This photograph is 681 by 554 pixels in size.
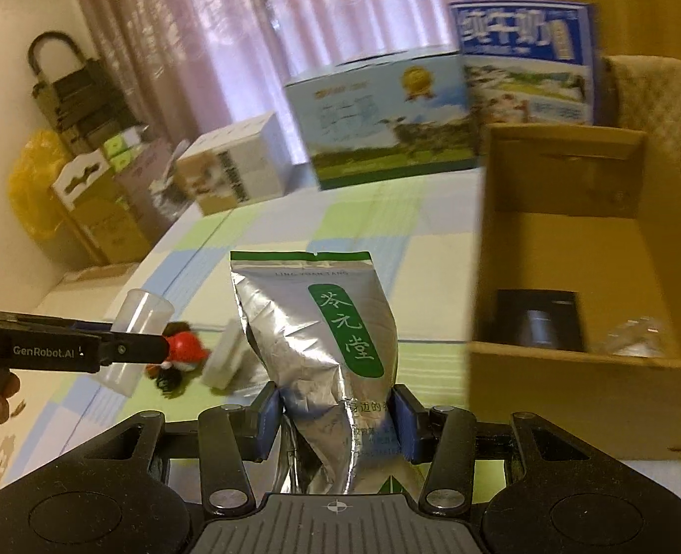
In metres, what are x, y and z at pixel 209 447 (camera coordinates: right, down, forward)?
(-0.029, 0.037, 0.072)

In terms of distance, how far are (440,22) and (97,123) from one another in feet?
5.50

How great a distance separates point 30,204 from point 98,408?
53.08 inches

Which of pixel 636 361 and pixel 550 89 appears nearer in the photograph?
pixel 636 361

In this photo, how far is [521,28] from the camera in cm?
39.0

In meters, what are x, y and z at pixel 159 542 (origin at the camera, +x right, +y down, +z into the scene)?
(-0.027, 0.039, 0.040)

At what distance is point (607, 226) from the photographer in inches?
15.30

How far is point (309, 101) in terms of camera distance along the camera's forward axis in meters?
0.53

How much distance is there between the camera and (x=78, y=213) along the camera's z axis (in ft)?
3.76

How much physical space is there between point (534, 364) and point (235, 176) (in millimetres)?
603

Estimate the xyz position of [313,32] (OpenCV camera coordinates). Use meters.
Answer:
(-0.106, -0.982, 1.249)

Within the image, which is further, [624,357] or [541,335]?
[541,335]

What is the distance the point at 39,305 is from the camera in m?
1.34

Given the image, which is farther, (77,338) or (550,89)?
(550,89)

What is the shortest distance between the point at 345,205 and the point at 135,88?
68.22 inches

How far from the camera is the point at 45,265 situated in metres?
1.37

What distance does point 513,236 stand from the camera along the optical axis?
421 millimetres

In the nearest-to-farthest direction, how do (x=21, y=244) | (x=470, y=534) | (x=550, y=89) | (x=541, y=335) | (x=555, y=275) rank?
(x=470, y=534) < (x=541, y=335) < (x=555, y=275) < (x=550, y=89) < (x=21, y=244)

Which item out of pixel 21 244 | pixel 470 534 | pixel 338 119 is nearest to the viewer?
pixel 470 534

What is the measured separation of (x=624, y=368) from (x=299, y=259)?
0.558ft

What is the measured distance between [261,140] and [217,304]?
296 millimetres

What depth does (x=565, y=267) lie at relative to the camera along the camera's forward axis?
1.186 ft

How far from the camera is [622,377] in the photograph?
147 mm
